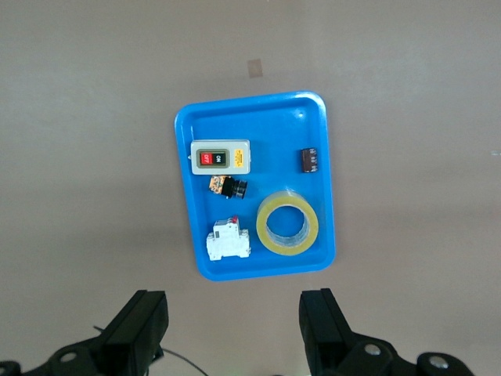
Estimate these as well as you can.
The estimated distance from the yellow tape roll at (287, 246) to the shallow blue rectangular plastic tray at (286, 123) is 22.5 centimeters.
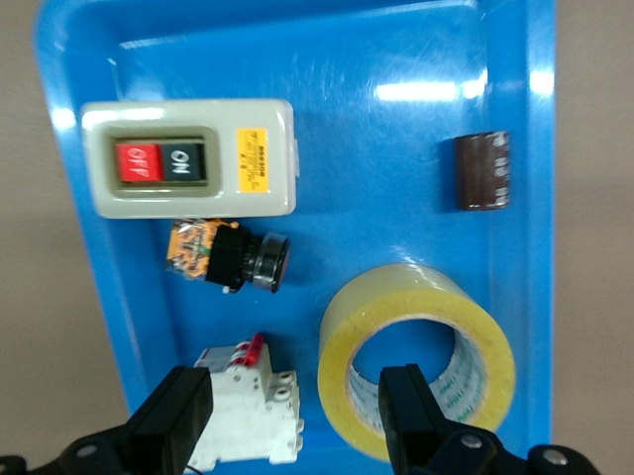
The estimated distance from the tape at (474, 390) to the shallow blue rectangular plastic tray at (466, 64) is 19.3 centimeters.
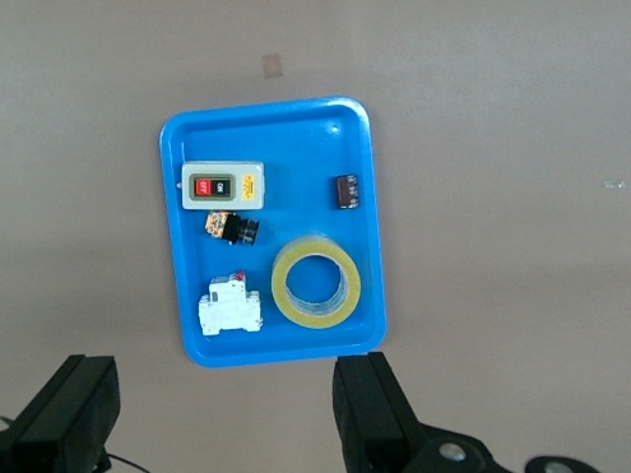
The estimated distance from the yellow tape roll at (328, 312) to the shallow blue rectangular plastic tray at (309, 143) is 22.0 centimeters.
